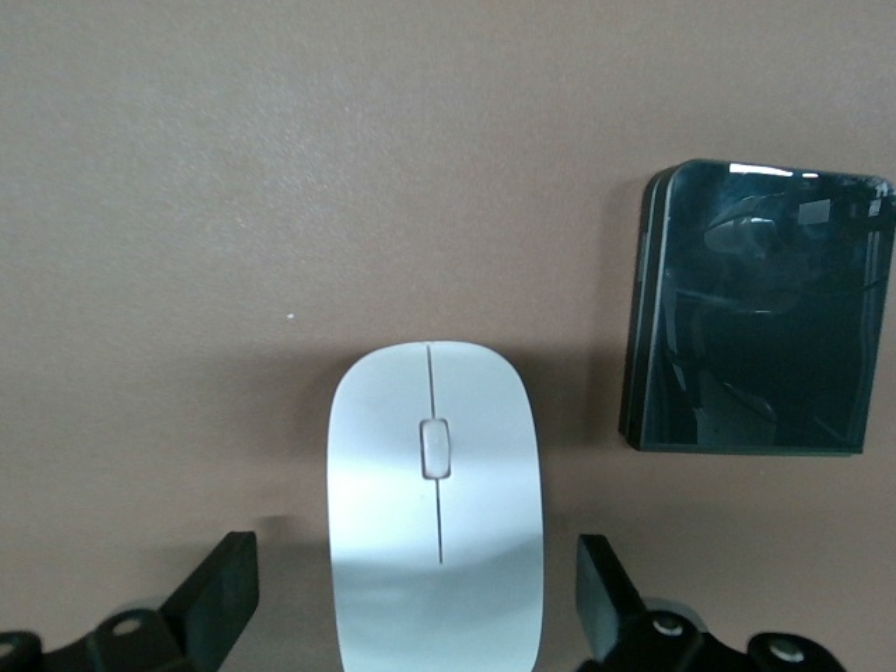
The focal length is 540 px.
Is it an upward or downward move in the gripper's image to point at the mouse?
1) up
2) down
1) up

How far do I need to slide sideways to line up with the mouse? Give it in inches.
0.2 inches right

